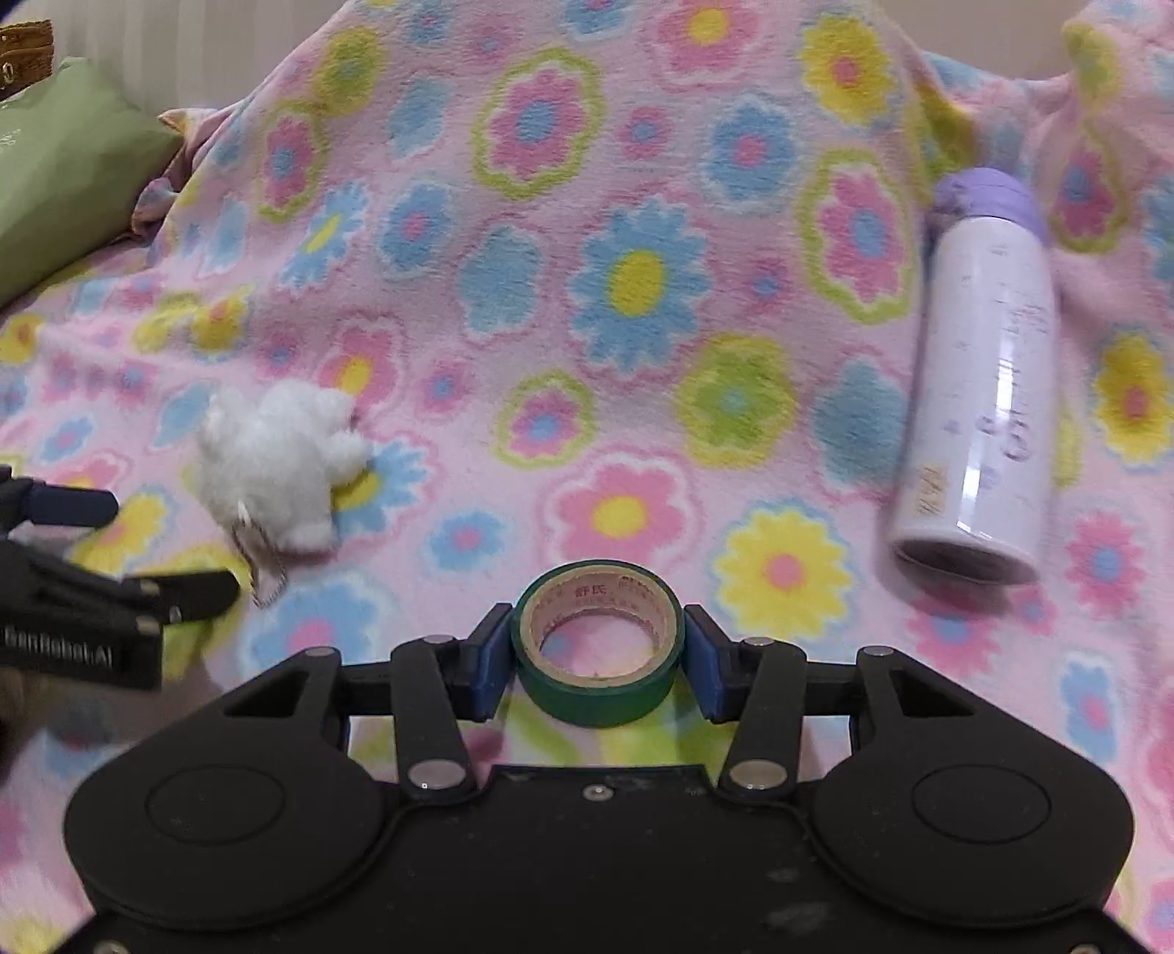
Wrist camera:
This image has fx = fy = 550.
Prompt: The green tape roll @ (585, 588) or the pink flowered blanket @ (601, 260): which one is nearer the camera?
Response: The green tape roll.

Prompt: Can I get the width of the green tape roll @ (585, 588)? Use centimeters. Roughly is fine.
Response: ~4 cm.

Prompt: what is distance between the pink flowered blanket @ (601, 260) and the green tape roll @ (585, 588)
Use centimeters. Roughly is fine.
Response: ~15 cm.

